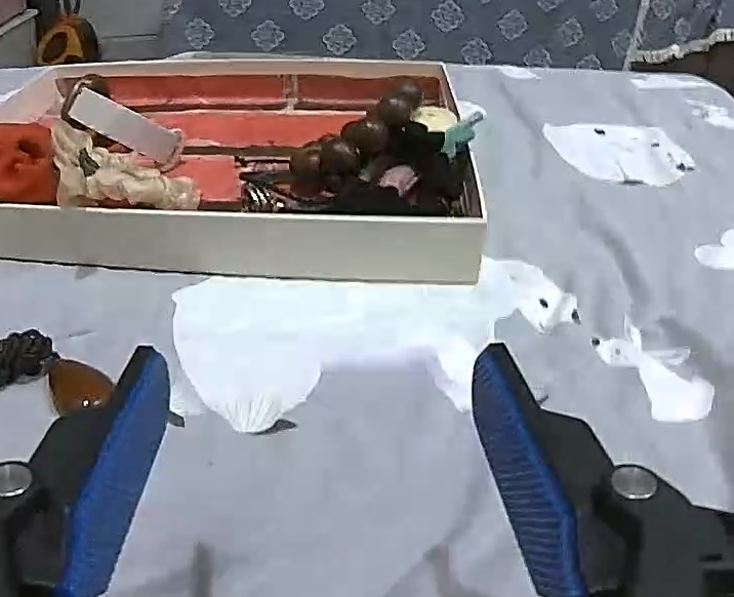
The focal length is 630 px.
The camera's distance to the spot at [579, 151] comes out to 16 inches.
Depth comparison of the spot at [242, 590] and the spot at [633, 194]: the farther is the spot at [633, 194].
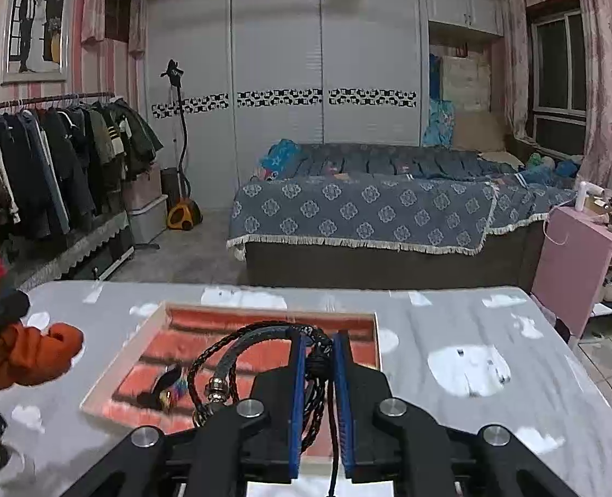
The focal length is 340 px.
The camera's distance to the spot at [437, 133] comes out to 127 inches.
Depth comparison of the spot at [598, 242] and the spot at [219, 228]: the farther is the spot at [219, 228].
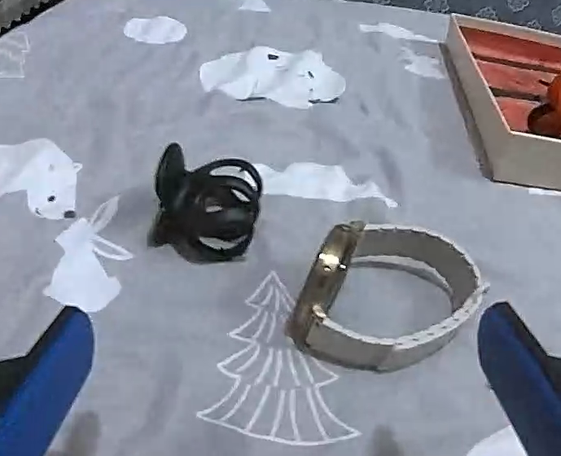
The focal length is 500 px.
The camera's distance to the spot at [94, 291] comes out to 8 inches.
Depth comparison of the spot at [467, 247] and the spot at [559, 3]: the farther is the spot at [559, 3].
